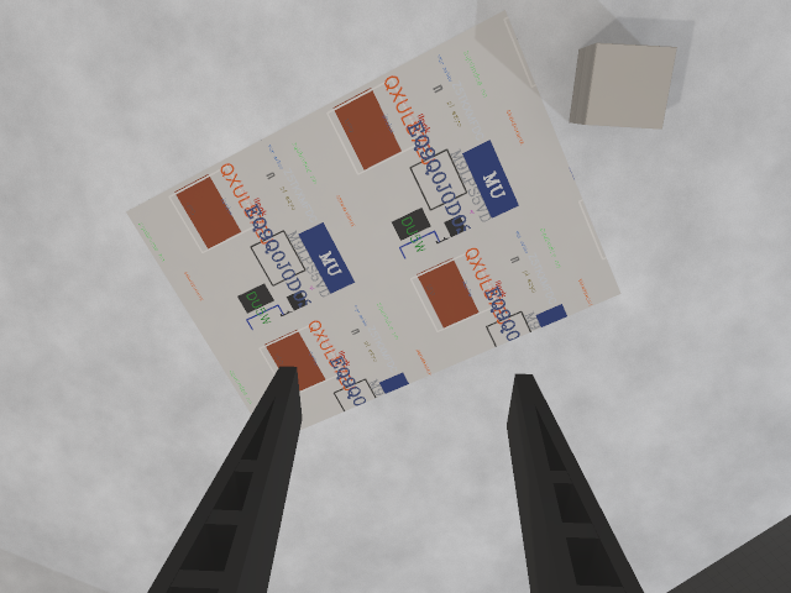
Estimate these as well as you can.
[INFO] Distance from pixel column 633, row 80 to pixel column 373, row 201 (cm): 18.1 centimetres
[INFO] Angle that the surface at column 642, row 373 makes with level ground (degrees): 0 deg
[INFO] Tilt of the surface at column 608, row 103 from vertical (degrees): 90 deg
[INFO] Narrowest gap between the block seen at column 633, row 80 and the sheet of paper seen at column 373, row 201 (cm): 1.0 centimetres
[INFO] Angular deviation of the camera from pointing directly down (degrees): 18 deg
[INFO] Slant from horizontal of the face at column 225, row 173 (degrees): 0 deg
